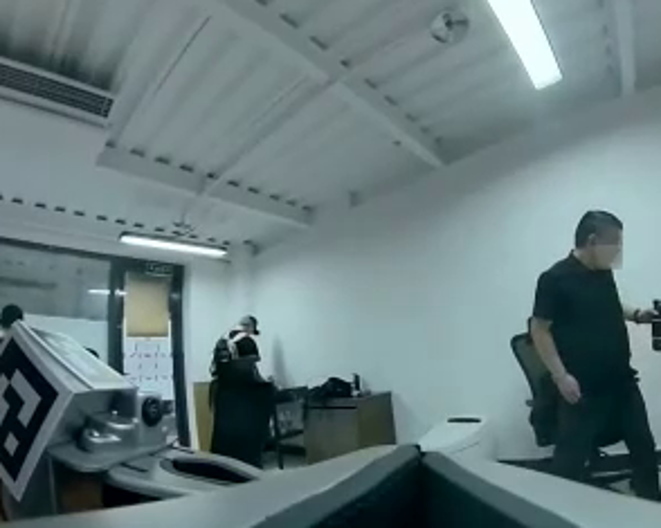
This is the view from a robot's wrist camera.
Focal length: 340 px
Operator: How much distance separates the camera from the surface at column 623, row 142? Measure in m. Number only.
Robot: 1.74
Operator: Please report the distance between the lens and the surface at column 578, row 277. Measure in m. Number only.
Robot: 1.19
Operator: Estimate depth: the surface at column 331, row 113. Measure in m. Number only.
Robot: 2.51
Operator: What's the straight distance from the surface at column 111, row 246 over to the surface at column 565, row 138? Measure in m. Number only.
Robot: 4.96
